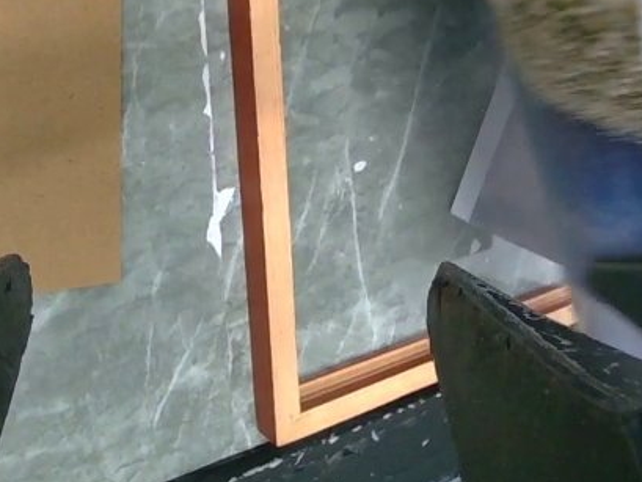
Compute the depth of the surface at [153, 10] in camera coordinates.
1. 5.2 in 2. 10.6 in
2
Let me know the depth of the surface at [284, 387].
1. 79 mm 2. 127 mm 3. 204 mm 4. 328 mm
4
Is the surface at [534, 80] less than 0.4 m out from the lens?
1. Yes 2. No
1
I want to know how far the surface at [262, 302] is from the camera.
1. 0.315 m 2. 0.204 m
1
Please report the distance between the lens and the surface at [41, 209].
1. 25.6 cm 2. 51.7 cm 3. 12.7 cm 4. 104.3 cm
1
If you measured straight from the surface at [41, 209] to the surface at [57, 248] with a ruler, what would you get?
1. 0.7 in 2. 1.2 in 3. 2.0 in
1
